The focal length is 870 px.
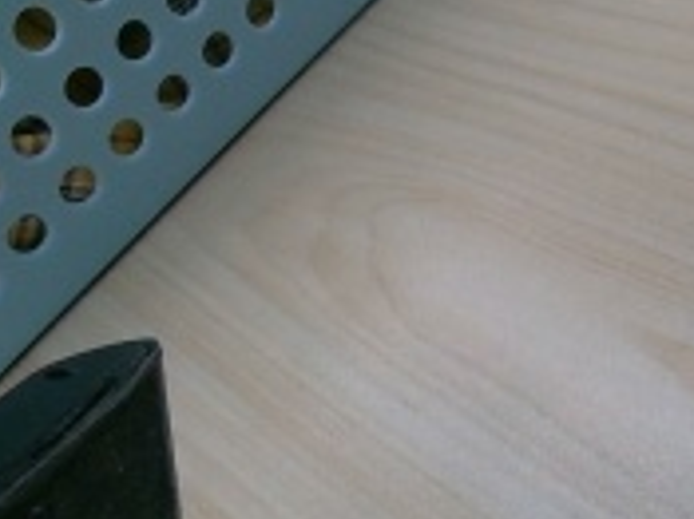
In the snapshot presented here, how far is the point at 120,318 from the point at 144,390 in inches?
4.89

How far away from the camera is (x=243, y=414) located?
178 millimetres

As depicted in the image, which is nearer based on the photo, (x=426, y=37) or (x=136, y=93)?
(x=136, y=93)

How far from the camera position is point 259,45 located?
22.1cm

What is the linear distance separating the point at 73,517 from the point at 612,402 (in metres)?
0.10

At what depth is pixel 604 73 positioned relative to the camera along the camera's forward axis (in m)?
0.19

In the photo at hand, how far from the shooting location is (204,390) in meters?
0.19

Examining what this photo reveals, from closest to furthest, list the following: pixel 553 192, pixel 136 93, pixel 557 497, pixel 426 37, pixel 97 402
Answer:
pixel 97 402 < pixel 557 497 < pixel 553 192 < pixel 136 93 < pixel 426 37

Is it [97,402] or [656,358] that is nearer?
[97,402]

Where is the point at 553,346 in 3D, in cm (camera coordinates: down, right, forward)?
(1.6, 3.9, 15.7)

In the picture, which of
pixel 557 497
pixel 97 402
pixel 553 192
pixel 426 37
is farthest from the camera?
pixel 426 37

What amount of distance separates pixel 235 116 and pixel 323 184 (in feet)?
0.11

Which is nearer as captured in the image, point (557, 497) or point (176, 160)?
point (557, 497)

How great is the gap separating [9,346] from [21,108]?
2.14 inches

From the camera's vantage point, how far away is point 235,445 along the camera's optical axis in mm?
174

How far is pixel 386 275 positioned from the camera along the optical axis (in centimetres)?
18.4

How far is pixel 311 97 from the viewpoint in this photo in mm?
229

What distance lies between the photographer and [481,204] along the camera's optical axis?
0.18 metres

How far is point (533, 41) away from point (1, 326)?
0.454ft

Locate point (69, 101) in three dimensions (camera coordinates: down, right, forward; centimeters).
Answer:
(-3.3, -5.7, 19.6)

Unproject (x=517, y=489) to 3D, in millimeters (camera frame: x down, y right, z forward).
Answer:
(40, 29, 144)

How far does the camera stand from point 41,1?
7.16 inches

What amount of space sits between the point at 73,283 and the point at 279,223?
0.162ft
